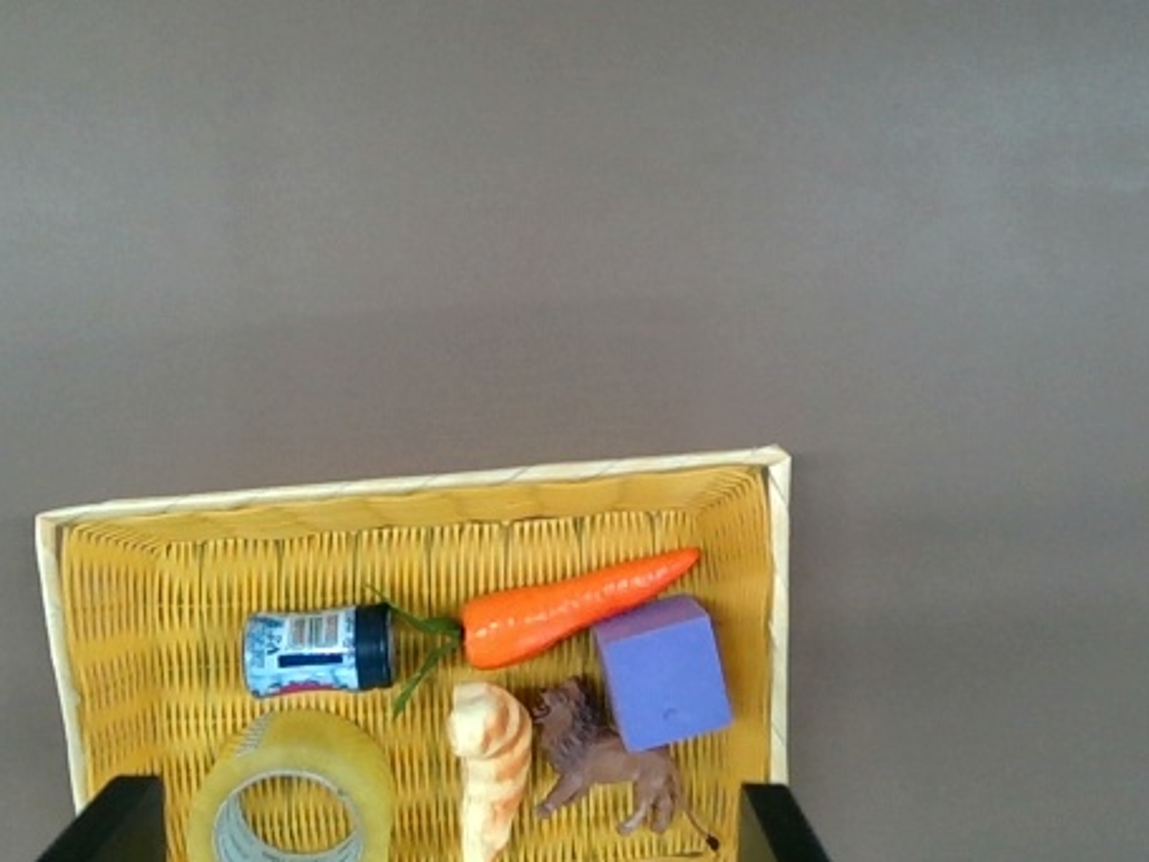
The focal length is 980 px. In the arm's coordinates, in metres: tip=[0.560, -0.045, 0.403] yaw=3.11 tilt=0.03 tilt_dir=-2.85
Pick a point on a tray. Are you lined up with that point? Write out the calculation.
Tray: at (422, 492)
Going straight down, the gripper lands at: (478, 494)
Error right in the image ~ -0.029 m
Error up in the image ~ 0.002 m
Image right, in the arm's axes = (cos(yaw), sin(yaw)) = (cos(3.11), sin(3.11)) = (-1.000, 0.032)
Image up, in the arm's axes = (-sin(yaw), cos(yaw)) = (-0.032, -1.000)
Move = error right * image right + error up * image up = -0.029 * (-1.000, 0.032) + 0.002 * (-0.032, -1.000) = (0.029, -0.003) m
New position = tip + move = (0.560, -0.045) + (0.029, -0.003) = (0.589, -0.048) m
Distance to move = sqrt(0.029**2 + (-0.003)**2) = 0.029 m
Lined up (within 0.02 m)? 0.029 >= 0.02, so no
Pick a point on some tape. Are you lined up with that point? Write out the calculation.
Tape: at (293, 742)
Going straight down, the gripper lands at: (478, 494)
Error right in the image ~ -0.103 m
Error up in the image ~ -0.137 m
Image right, in the arm's axes = (cos(yaw), sin(yaw)) = (cos(3.11), sin(3.11)) = (-1.000, 0.032)
Image up, in the arm's axes = (-sin(yaw), cos(yaw)) = (-0.032, -1.000)
Move = error right * image right + error up * image up = -0.103 * (-1.000, 0.032) + (-0.137) * (-0.032, -1.000) = (0.107, 0.134) m
New position = tip + move = (0.560, -0.045) + (0.107, 0.134) = (0.667, 0.089) m
Distance to move = sqrt(0.107**2 + 0.134**2) = 0.171 m
Lined up (within 0.02 m)? 0.171 >= 0.02, so no
